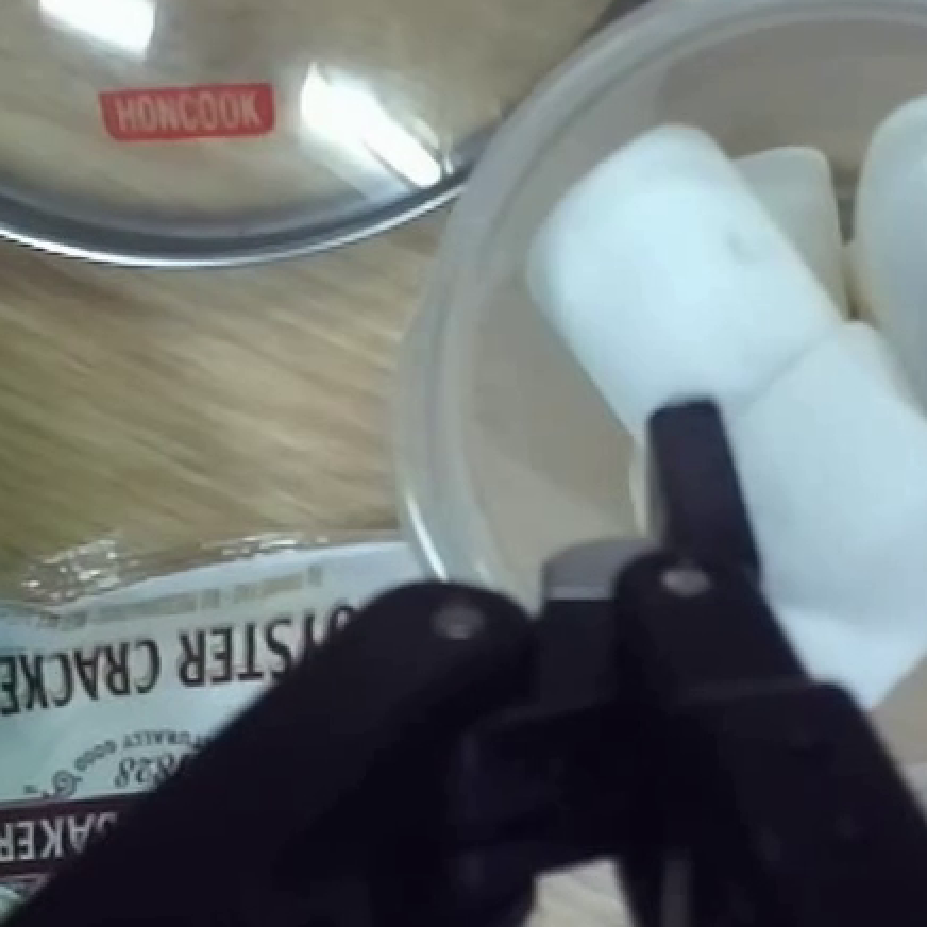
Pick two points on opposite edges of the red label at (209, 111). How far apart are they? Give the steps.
Physical size ≈ 2.4 cm
Edges: (103, 116), (275, 108)
Size in the image = √((275 − 103)² + (116 − 108)²) = 172 px
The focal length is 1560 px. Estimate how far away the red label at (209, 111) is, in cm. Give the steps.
Distance = focal length × physical size / size in the image = 1560 × 2.4 / 172 = 21.8 cm
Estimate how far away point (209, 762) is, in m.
0.103
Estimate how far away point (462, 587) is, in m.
0.121
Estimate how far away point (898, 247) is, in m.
0.165
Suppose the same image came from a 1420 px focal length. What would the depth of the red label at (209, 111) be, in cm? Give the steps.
Distance = focal length × physical size / size in the image = 1420 × 2.4 / 172 = 19.8 cm
